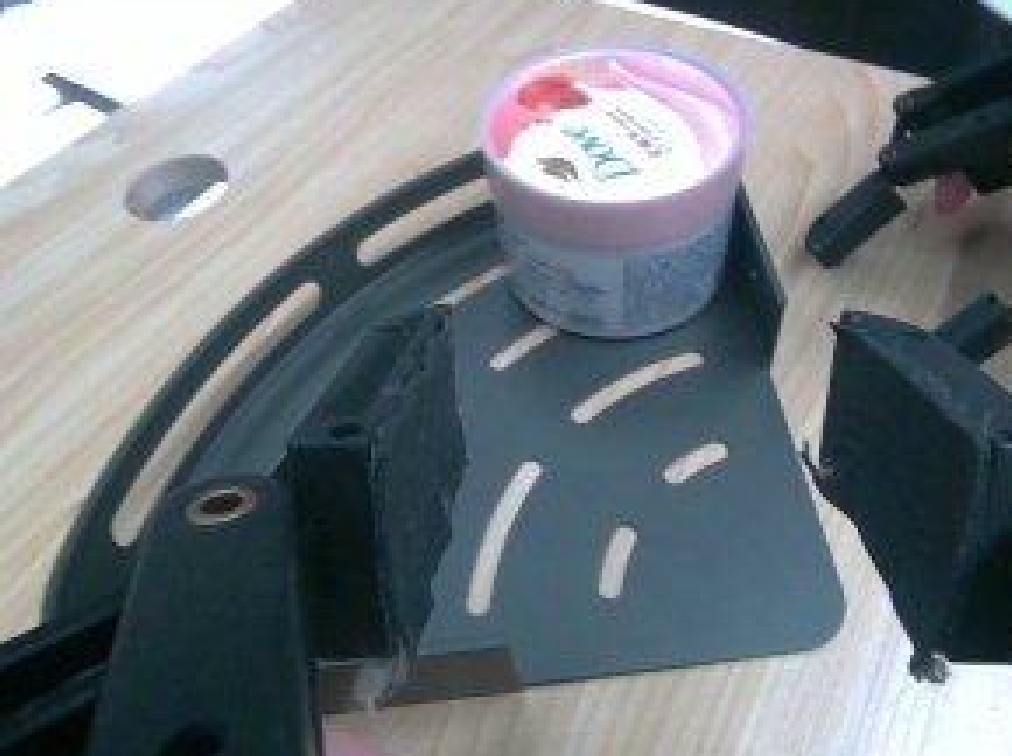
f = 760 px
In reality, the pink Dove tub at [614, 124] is 8.5 centimeters wide.
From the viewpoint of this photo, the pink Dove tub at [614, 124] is 26.9 centimeters away.
